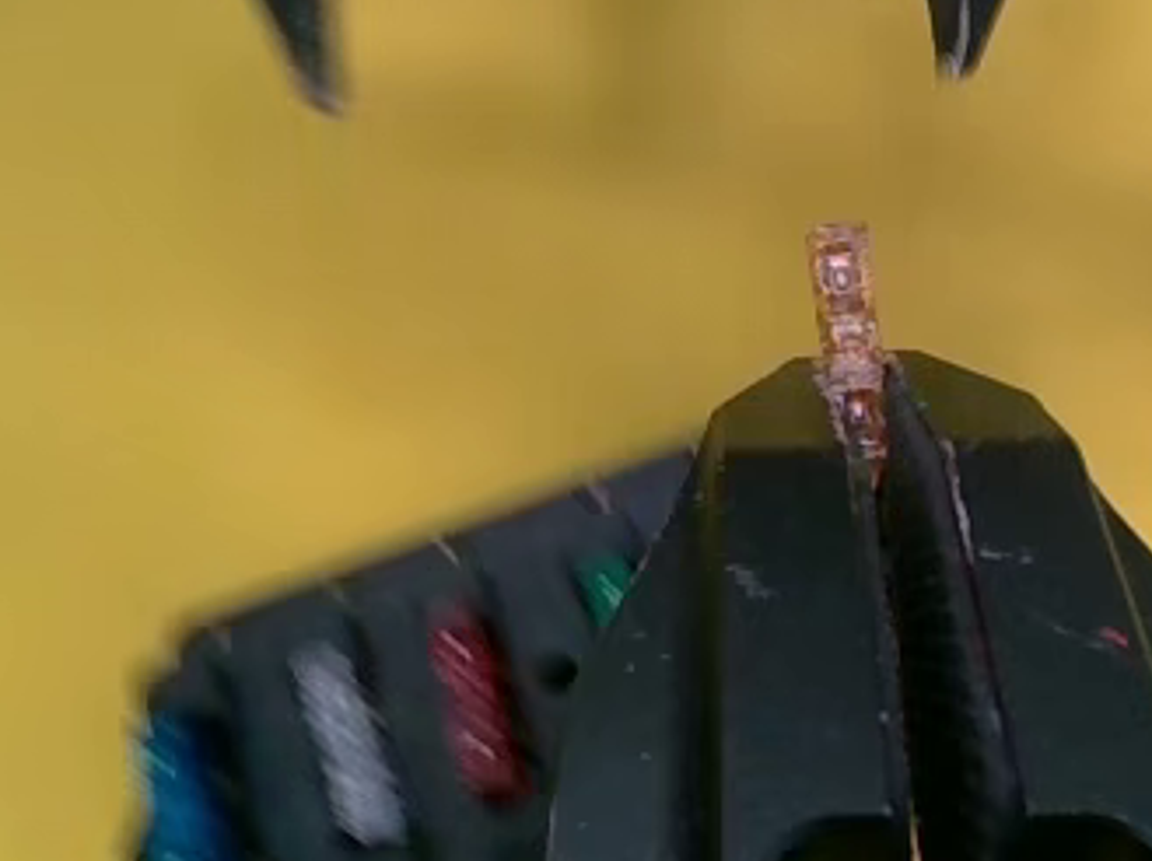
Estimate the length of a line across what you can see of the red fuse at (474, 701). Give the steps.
True size ≈ 2.0 cm
Endpoints: (452, 609), (499, 803)
Apparent size = √((499 - 452)² + (803 - 609)²) = 200 px
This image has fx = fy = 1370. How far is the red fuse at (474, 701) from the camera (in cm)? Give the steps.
Depth = focal length · true size / apparent size = 1370 · 2.0 / 200 = 13.7 cm
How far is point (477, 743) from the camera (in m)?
0.139
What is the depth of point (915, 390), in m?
0.088
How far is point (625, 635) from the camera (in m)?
0.069
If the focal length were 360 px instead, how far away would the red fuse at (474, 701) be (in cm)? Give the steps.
Depth = focal length · true size / apparent size = 360 · 2.0 / 200 = 3.6 cm
